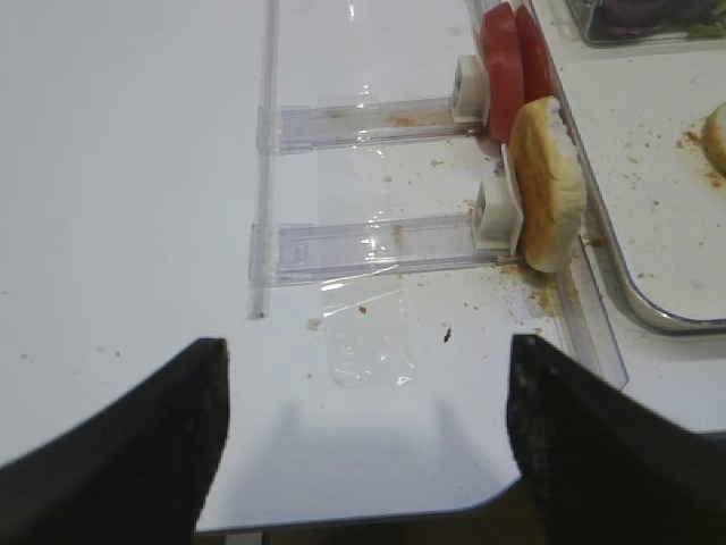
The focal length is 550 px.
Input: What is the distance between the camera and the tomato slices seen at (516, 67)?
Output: 31.3 cm.
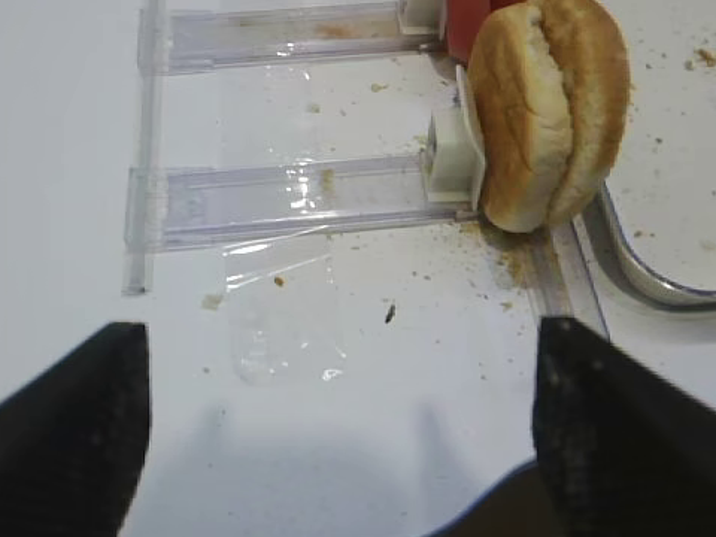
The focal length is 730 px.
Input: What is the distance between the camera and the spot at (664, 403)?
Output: 9.1 cm.
